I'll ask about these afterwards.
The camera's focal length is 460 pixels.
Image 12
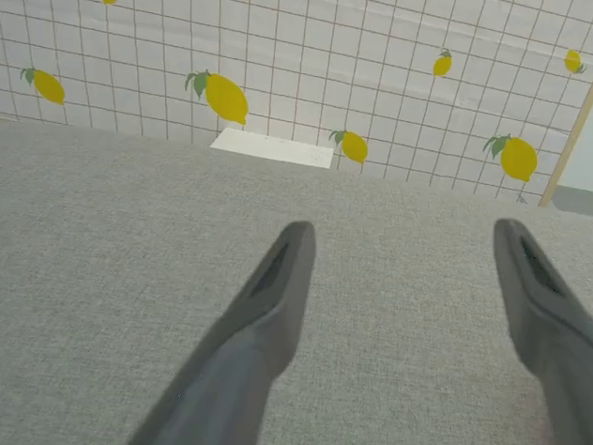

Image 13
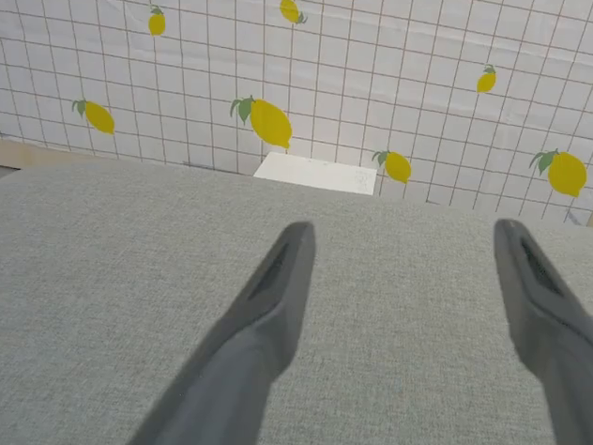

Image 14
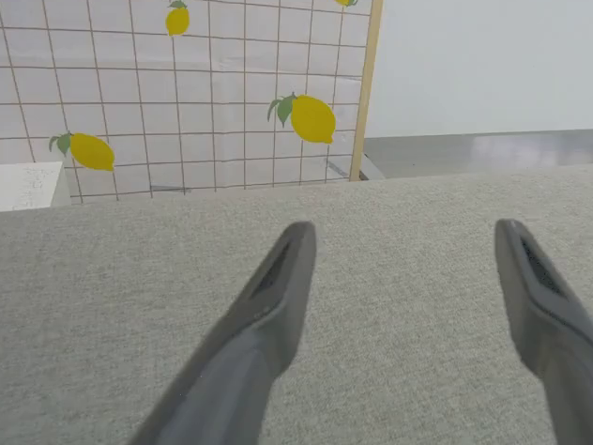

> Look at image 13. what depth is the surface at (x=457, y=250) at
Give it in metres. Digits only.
0.337
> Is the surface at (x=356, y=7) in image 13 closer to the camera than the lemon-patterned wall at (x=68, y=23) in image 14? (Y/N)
N
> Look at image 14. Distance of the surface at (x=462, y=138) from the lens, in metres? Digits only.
1.114
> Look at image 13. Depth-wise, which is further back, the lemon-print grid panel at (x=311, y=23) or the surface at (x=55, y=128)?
surface at (x=55, y=128)
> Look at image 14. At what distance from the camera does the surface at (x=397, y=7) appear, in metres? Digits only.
0.858
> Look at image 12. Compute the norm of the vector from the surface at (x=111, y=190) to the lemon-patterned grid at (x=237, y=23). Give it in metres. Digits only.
0.576
